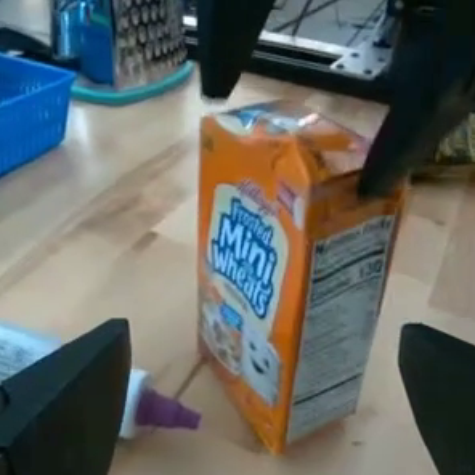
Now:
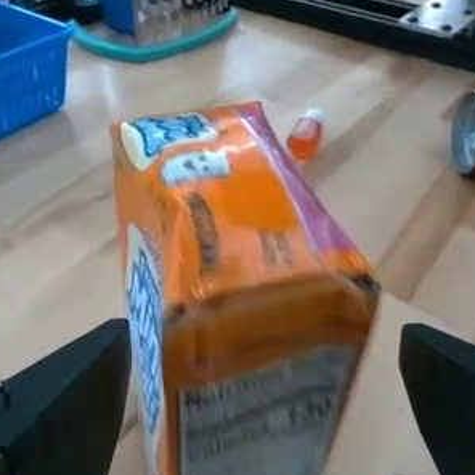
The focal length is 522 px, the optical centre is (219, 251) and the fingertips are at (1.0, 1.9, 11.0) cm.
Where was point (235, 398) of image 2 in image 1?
[336, 252]
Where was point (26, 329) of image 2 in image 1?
[90, 309]
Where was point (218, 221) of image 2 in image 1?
[317, 144]
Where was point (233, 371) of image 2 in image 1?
[337, 230]
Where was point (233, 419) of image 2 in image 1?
[334, 271]
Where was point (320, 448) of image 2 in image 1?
[374, 305]
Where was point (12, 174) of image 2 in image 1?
[34, 196]
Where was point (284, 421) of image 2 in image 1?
[357, 277]
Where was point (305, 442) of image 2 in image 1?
[366, 296]
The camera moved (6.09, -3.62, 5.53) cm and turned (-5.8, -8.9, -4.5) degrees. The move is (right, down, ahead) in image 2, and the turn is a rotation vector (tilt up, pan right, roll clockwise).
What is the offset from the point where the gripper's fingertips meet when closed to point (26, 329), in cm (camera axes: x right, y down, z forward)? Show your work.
Match in image 1: (90, 309)
Lens distortion: small
With the camera's turn undone = (90, 309) rotated by (5.8, 8.9, 4.5) degrees = (172, 248)
Parallax in x = 172 − 26 = 146 px
Pixels from centre = 172 − 219 = -47 px
Depth = (focal length × move right − pixels from centre × move ahead) / parallax = (522 × 6.09 − (-47) × 5.53) / 146 = (3178.98 − (-259.91)) / 146 = 3438.89 / 146 = 23.6 cm
Right of the camera = (x − centre x) × depth / focal length = (26 − 219) × 23.6 / 522 = -8.7 cm
Down from the camera = (y − centre y) × depth / focal length = (329 − 251) × 23.6 / 522 = 3.5 cm
Offset = (right, down, depth) − fingertips = (-8.7, 3.5, 23.6) − (1.0, 1.9, 11.0) = (-9.7, 1.6, 12.6) cm
Between the fingers? no
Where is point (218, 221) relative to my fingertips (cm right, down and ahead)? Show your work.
Match in image 1: (317, 144)
Lens distortion: small
With the camera's turn undone = (317, 144) rotated by (5.8, 8.9, 4.5) degrees = (419, 93)
Parallax in x = 419 − 218 = 201 px
Pixels from centre = 419 − 219 = 200 px
Depth = (focal length × move right − pixels from centre × move ahead) / parallax = (522 × 6.09 − 200 × 5.53) / 201 = (3178.98 − 1106) / 201 = 2072.98 / 201 = 10.3 cm
Right of the camera = (x − centre x) × depth / focal length = (218 − 219) × 10.3 / 522 = 0.0 cm
Down from the camera = (y − centre y) × depth / focal length = (221 − 251) × 10.3 / 522 = -0.6 cm
Offset = (right, down, depth) − fingertips = (0.0, -0.6, 10.3) − (1.0, 1.9, 11.0) = (-1.0, -2.5, -0.7) cm
Between the fingers? no
